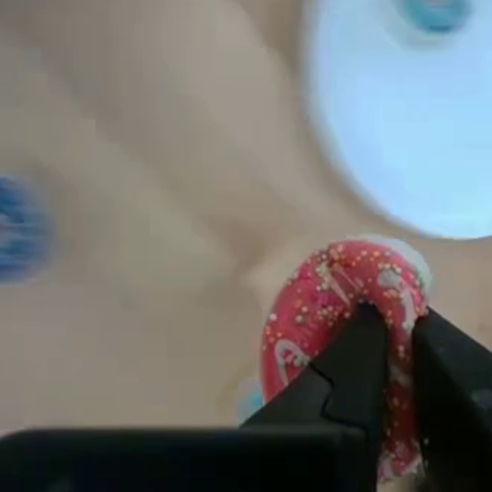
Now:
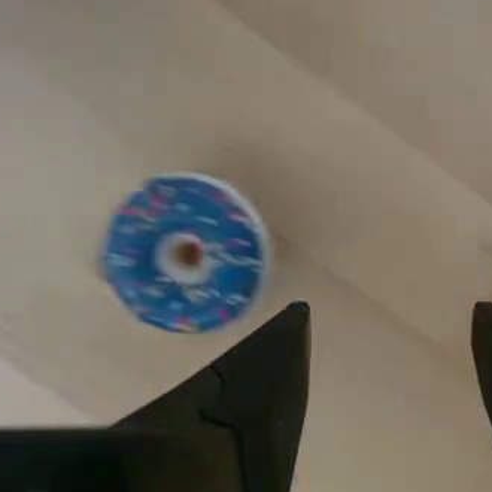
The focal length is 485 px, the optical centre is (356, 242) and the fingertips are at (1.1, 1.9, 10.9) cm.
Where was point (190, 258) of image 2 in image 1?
out of view
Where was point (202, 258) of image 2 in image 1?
[0, 232]
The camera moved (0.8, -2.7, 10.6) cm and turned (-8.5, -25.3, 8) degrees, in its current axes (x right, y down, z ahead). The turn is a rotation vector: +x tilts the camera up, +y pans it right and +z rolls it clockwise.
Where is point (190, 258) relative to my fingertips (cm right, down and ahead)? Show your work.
Match in image 1: out of view, so can't triangulate
Depth ≈ 14.9 cm
Right of the camera = (x - centre x) * depth / focal length = (190 - 356) * 14.9 / 485 = -5.1 cm
Down from the camera = (y - centre y) * depth / focal length = (258 - 242) * 14.9 / 485 = 0.5 cm
From the fingertips = (right, down, depth) - fingertips = (-5.1, 0.5, 14.9) - (1.1, 1.9, 10.9) = (-6.2, -1.4, 4.0) cm
Between the fingers? no
